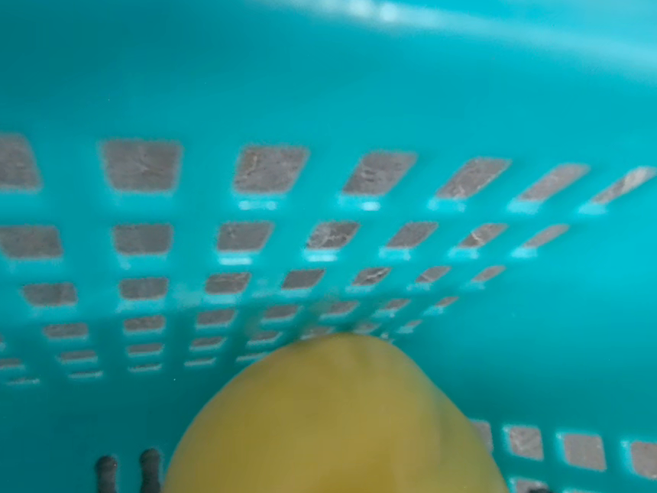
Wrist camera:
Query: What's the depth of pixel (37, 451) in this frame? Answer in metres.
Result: ~0.108 meters
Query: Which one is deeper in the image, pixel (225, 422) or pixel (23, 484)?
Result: Pixel (23, 484)
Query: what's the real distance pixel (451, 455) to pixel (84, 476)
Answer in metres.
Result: ~0.078 meters
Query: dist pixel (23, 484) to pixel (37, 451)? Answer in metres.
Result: ~0.006 meters
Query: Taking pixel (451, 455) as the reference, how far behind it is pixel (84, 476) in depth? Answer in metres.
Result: ~0.027 meters
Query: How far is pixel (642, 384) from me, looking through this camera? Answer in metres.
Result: ~0.092 meters
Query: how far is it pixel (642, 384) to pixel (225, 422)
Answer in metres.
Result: ~0.074 meters
